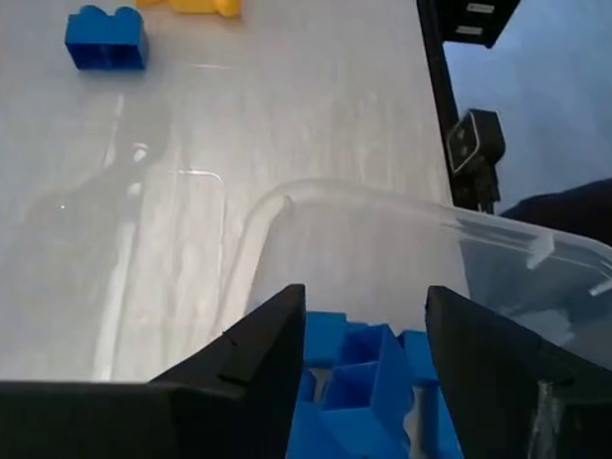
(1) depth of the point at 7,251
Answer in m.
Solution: roughly 0.313 meters
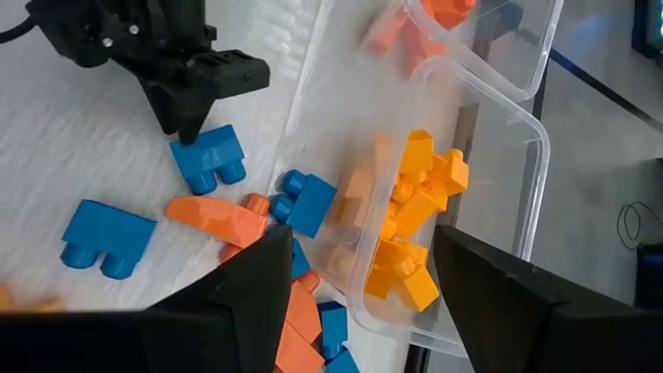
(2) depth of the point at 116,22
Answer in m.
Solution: roughly 0.215 meters
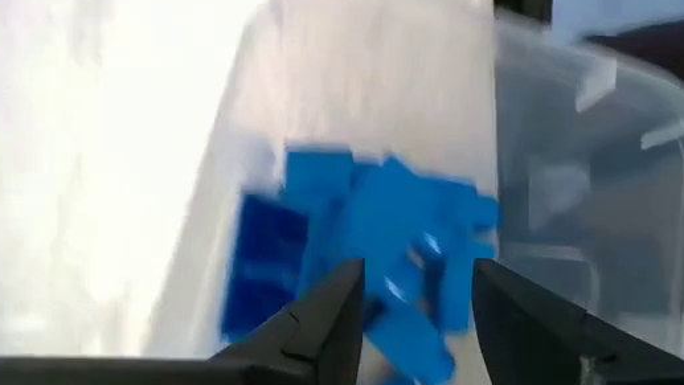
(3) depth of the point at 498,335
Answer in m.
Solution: roughly 0.083 meters
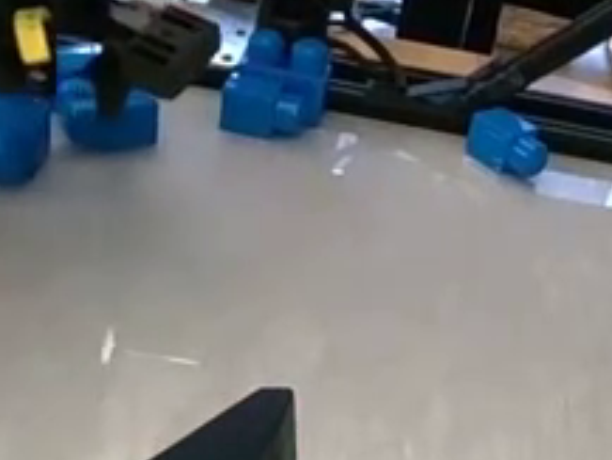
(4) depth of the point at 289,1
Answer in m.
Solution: roughly 0.670 meters
